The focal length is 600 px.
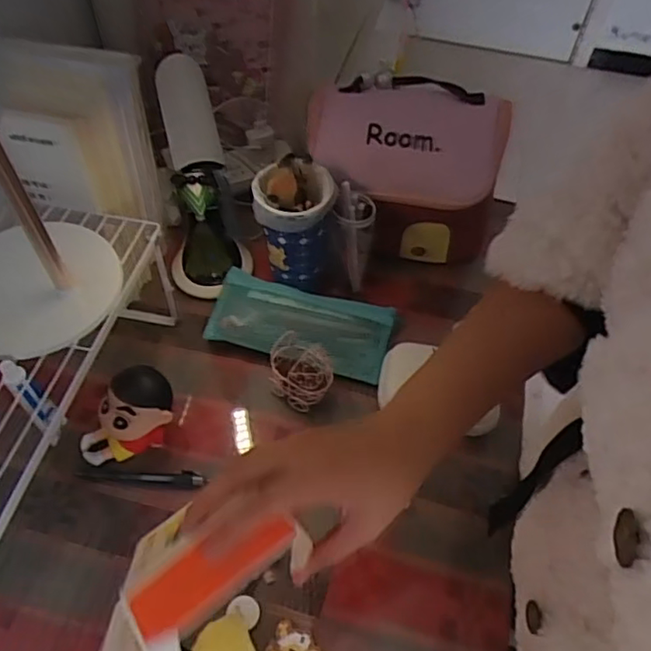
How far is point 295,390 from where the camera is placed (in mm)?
629

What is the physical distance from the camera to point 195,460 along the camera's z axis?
2.011ft

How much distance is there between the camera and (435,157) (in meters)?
0.668

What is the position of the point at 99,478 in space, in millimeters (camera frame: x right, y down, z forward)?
(-222, 151, 588)

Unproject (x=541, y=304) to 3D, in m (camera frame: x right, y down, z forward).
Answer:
(0.141, -0.013, 0.392)

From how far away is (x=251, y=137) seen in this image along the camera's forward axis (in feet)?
2.606

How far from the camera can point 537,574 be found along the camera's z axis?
411 mm

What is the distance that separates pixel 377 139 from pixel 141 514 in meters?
0.469

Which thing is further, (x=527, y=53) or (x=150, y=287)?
(x=527, y=53)

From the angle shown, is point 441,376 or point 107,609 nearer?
point 441,376

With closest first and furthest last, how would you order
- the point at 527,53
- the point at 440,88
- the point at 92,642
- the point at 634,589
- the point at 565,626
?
the point at 634,589, the point at 565,626, the point at 92,642, the point at 440,88, the point at 527,53

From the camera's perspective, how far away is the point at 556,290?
356 millimetres

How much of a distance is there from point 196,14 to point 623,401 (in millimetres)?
691

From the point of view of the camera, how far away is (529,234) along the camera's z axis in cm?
37.6

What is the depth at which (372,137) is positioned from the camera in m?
0.673

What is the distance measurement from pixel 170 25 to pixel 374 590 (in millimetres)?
689

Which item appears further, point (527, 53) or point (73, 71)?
point (527, 53)

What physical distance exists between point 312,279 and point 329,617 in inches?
14.46

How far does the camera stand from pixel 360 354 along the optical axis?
0.684m

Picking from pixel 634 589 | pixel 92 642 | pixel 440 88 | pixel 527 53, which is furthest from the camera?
pixel 527 53

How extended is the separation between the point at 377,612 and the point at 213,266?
0.416 meters

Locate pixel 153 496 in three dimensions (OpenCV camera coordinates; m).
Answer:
(-0.170, 0.169, 0.590)

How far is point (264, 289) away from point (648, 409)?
0.524m
